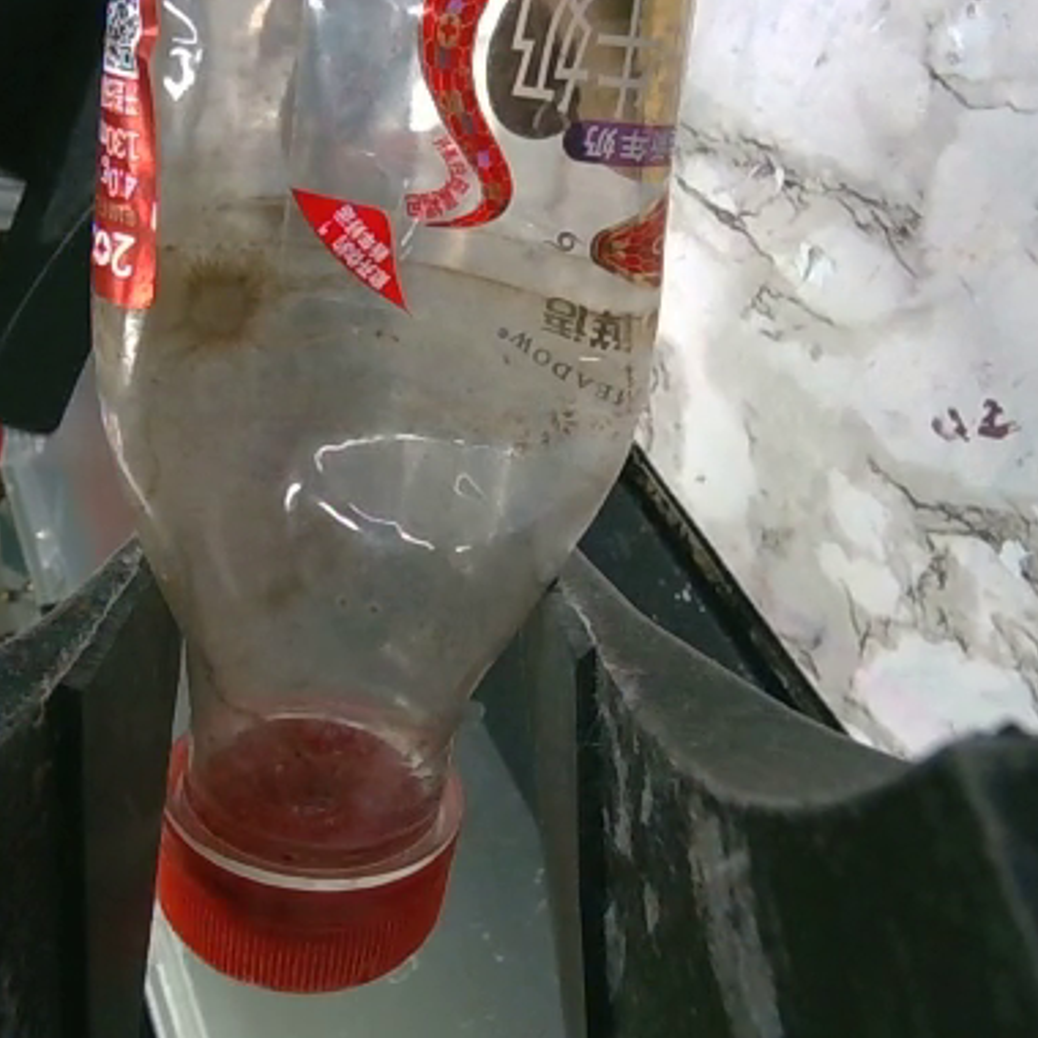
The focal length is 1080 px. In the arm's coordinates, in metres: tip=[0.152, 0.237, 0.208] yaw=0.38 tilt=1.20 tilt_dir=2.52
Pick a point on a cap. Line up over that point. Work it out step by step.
Cap: pixel (277, 930)
Going straight down, the gripper lands at: (1031, 489)
Error right in the image ≈ 0.016 m (measured parallel to the ground, though from here the point appears left of the landing spot)
Error up in the image ≈ -0.042 m
Image right, in the arm's axes = (cos(yaw), sin(yaw)) = (cos(0.38), sin(0.38)) = (0.929, 0.371)
Image up, in the arm's axes = (-sin(yaw), cos(yaw)) = (-0.371, 0.929)
Move = error right · image right + error up · image up = 0.016 · (0.929, 0.371) + (-0.042) · (-0.371, 0.929) = (0.030, -0.033) m
Goal = tip + move = (0.152, 0.237) + (0.030, -0.033) = (0.182, 0.204) m
Length of the move = √(0.030² + (-0.033)²) = 0.045 m
Lined up already (within 0.02 m)? 0.045 ≥ 0.02, so no
